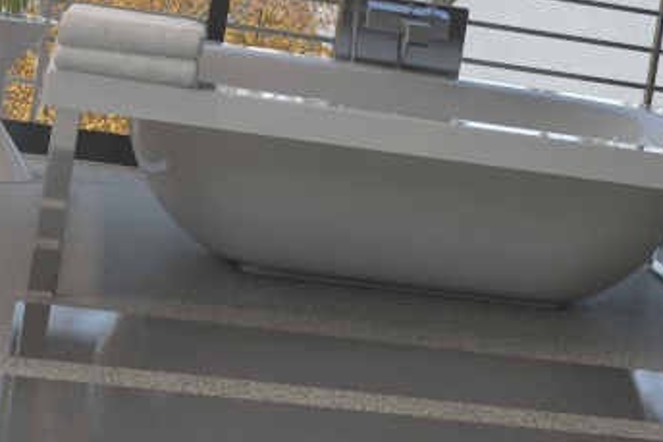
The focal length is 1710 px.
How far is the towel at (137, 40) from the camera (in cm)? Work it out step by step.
Edges: (56, 34), (201, 54)
Physical size: about 33.4 cm
Size in pixels = sqrt((201 - 56)^2 + (54 - 34)^2) = 146 px
Depth = focal length * physical size / size in pixels = 1710 * 33.4 / 146 = 391.2 cm
